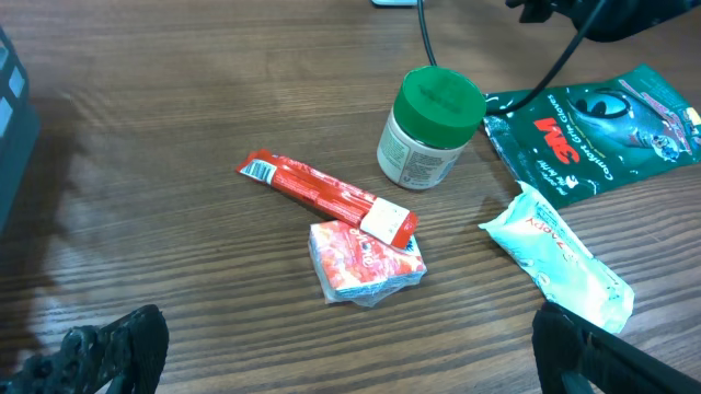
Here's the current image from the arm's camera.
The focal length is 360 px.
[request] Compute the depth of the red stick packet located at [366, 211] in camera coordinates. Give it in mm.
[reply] 252 millimetres
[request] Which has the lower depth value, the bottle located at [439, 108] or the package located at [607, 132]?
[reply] the bottle
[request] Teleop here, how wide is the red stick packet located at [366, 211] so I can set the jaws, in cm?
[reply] 2.5 centimetres
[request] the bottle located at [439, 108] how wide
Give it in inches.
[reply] 2.4 inches
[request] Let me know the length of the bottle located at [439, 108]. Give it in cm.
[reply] 10.1 centimetres
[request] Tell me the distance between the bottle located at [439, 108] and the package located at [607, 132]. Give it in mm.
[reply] 251 millimetres
